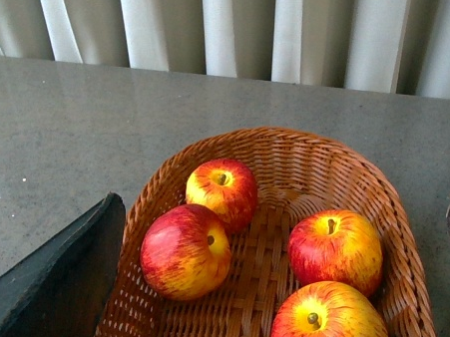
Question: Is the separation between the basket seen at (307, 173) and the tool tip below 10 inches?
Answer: Nope.

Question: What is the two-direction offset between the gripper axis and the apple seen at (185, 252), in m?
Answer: Left: 0.053 metres; down: 0.158 metres.

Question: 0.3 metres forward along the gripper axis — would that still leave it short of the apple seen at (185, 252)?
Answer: Nope.

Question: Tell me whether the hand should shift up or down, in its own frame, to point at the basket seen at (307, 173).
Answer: Down.

